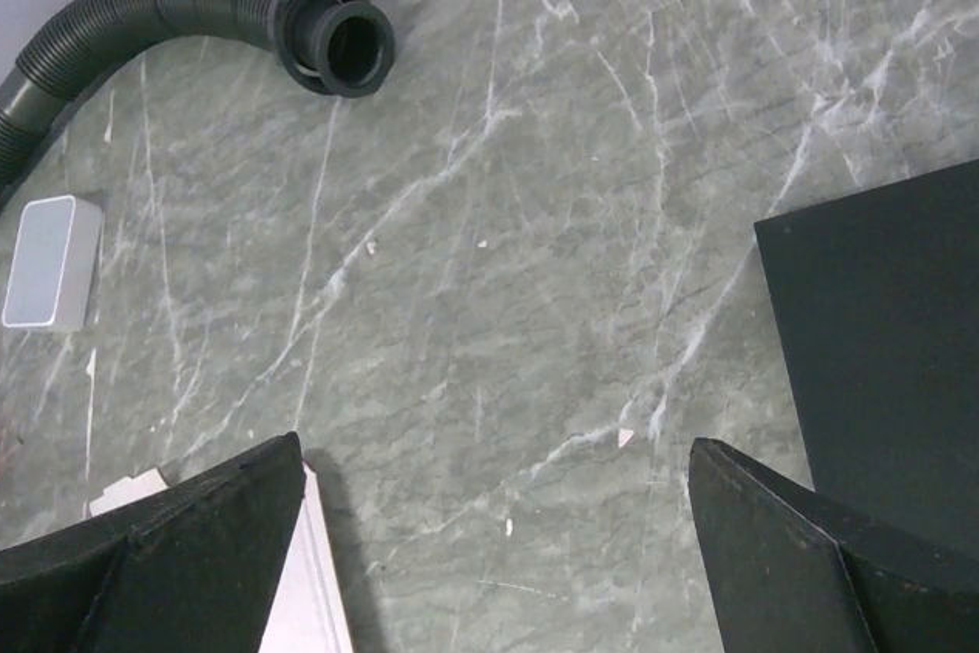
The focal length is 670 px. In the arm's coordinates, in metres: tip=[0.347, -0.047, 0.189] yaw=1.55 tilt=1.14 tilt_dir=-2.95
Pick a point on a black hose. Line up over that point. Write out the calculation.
Black hose: pixel (329, 37)
Spot straight below the gripper: (677, 484)
Gap right in the image ≈ -0.176 m
Gap up in the image ≈ 0.259 m
Image right, in the arm's axes = (cos(yaw), sin(yaw)) = (cos(1.55), sin(1.55)) = (0.021, 1.000)
Image up, in the arm's axes = (-sin(yaw), cos(yaw)) = (-1.000, 0.021)
Move = gap right × image right + gap up × image up = -0.176 × (0.021, 1.000) + 0.259 × (-1.000, 0.021) = (-0.263, -0.171) m
Goal = tip + move = (0.347, -0.047) + (-0.263, -0.171) = (0.084, -0.218) m
Length of the move = √((-0.263)² + (-0.171)²) = 0.314 m
Lined up to begin with (within 0.02 m)? 0.314 ≥ 0.02, so no
